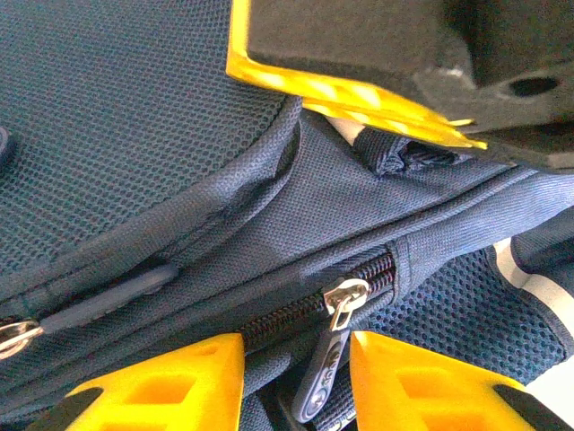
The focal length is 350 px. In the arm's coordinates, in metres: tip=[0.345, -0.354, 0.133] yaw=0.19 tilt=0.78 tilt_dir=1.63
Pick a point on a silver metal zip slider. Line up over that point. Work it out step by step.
Silver metal zip slider: at (345, 294)
Where the gripper would land: (290, 345)
Error right in the image ≈ 0.014 m
Error up in the image ≈ 0.013 m
Image right, in the arm's axes = (cos(yaw), sin(yaw)) = (cos(0.19), sin(0.19)) = (0.982, 0.189)
Image up, in the arm's axes = (-sin(yaw), cos(yaw)) = (-0.189, 0.982)
Move = error right × image right + error up × image up = 0.014 × (0.982, 0.189) + 0.013 × (-0.189, 0.982) = (0.011, 0.015) m
Target = tip + move = (0.345, -0.354) + (0.011, 0.015) = (0.356, -0.339) m
Distance to move = √(0.011² + 0.015²) = 0.019 m
Lined up before moving (within 0.02 m)? 0.019 < 0.02, so yes
